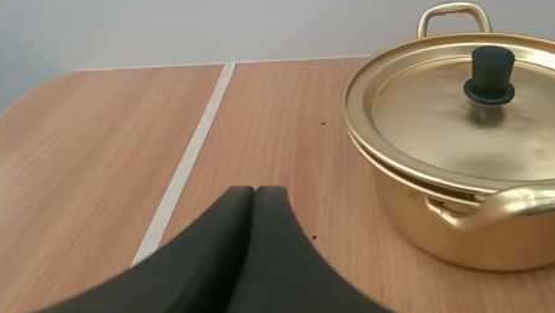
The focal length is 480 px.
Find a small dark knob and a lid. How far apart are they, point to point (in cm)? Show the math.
Small dark knob: at (490, 87), depth ≈ 26.3 cm
Lid: at (526, 109), depth ≈ 25.9 cm
Difference across the image ≈ 2.2 cm
Depth difference = 26.3 − 25.9 = 0.4 cm
Distance = √(difference across the image² + depth difference²) = √(2.2² + 0.4²) = 2.2 cm
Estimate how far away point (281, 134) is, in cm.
39.1
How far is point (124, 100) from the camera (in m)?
0.468
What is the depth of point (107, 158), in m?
0.385
